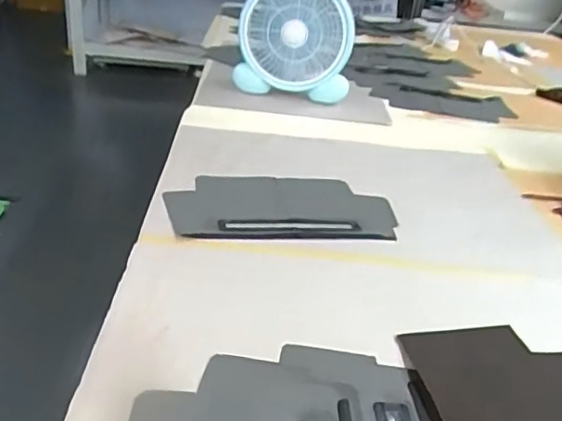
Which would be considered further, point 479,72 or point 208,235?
point 479,72

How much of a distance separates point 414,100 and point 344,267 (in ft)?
1.854

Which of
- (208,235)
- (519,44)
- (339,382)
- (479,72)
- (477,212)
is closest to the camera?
(339,382)

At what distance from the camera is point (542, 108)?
3.573 ft

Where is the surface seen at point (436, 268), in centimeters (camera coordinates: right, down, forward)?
(17.6, 6.5, 63.6)

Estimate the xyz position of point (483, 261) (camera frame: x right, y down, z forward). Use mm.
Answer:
(233, 59, 648)

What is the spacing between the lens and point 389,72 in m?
1.267

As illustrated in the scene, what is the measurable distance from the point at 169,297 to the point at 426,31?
4.059 feet

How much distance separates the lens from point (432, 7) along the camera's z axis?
255.4 centimetres

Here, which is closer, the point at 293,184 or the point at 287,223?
the point at 287,223

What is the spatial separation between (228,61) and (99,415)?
0.955 meters

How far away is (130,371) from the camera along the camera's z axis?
1.485 feet

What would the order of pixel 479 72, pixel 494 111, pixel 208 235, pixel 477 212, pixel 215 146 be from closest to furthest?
pixel 208 235 → pixel 477 212 → pixel 215 146 → pixel 494 111 → pixel 479 72

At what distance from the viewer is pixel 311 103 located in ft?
3.360

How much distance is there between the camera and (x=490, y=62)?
1390 millimetres

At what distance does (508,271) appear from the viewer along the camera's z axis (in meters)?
0.628

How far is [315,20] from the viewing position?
3.289 feet

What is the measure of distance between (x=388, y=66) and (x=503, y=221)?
2.147 feet

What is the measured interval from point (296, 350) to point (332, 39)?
2.238ft

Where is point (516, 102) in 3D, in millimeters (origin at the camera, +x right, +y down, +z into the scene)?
(451, -207, 1079)

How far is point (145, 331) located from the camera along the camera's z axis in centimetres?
48.9

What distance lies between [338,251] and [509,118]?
0.575 meters

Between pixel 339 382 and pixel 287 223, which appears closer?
pixel 339 382
